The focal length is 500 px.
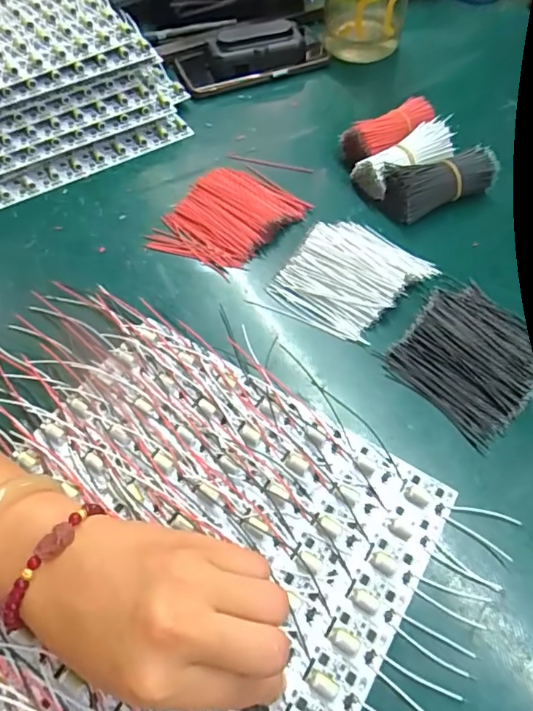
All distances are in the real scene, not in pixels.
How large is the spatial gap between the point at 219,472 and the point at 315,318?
136 millimetres

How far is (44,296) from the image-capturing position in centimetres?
38.6

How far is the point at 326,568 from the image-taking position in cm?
28.0

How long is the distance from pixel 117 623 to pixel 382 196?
371 millimetres

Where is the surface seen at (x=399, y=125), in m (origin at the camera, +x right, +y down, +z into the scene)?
(0.120, -0.207, 0.449)

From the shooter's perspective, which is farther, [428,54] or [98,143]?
[428,54]

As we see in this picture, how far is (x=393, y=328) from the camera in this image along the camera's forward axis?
0.371m

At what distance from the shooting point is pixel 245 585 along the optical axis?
220 mm

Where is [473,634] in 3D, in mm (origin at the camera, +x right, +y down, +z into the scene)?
(108, 146, 262)

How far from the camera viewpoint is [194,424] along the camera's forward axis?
324mm

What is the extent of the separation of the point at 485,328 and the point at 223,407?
0.630ft

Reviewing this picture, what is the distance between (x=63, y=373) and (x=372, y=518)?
225 mm

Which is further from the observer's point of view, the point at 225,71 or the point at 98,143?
the point at 225,71

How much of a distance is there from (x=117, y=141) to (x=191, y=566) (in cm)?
41.0

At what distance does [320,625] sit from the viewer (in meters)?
0.265

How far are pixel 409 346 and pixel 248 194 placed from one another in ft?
0.628

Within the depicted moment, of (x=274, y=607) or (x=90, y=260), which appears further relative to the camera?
(x=90, y=260)

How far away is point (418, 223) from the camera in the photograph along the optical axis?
422 mm

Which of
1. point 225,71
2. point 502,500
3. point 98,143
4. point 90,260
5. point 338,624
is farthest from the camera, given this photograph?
point 225,71

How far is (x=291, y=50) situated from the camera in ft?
1.753

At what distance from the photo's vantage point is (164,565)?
0.216 m

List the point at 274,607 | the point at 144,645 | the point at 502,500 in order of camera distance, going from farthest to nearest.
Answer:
1. the point at 502,500
2. the point at 274,607
3. the point at 144,645

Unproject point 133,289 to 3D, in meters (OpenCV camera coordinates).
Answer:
(-0.104, -0.051, 0.389)
